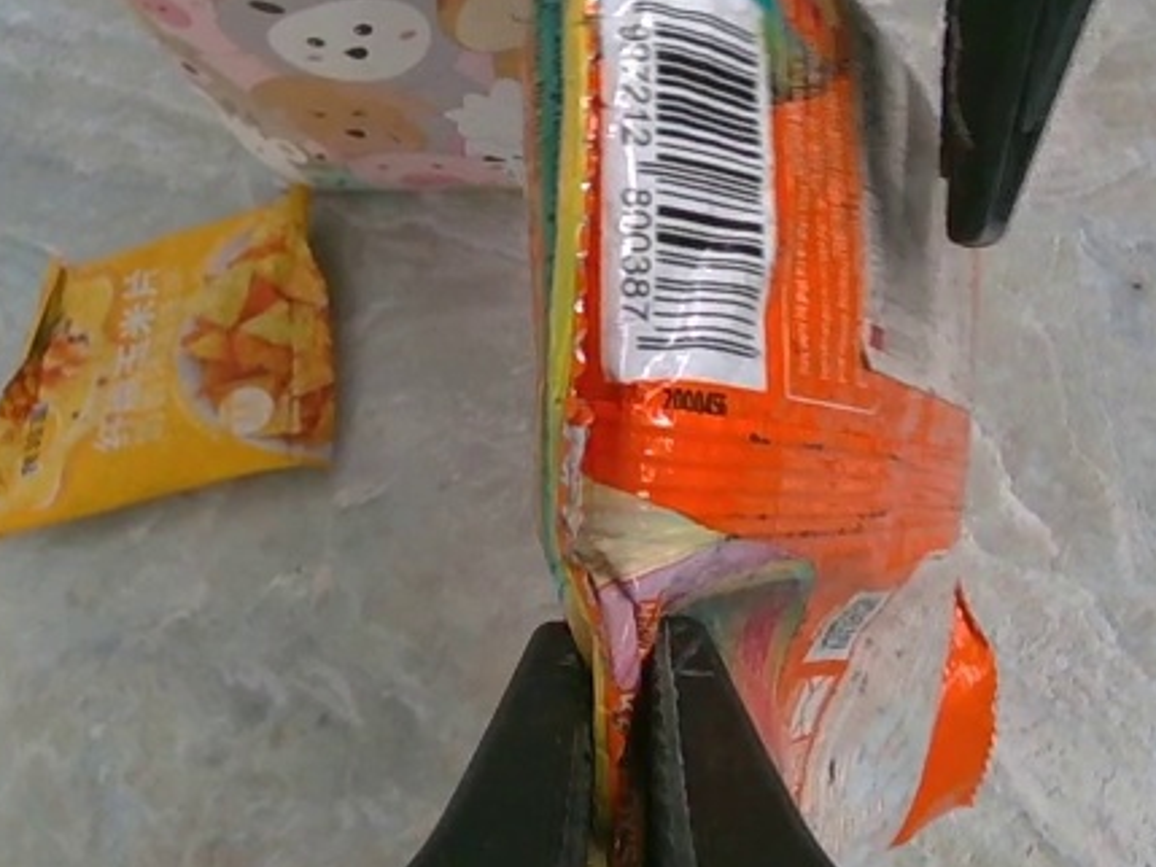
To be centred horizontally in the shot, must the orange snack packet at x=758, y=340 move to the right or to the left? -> Left.
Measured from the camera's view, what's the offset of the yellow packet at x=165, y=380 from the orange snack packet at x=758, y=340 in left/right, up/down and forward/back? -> Left by 187 mm, down by 23 mm, forward by 321 mm.
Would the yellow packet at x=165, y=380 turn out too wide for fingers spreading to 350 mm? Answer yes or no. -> No.
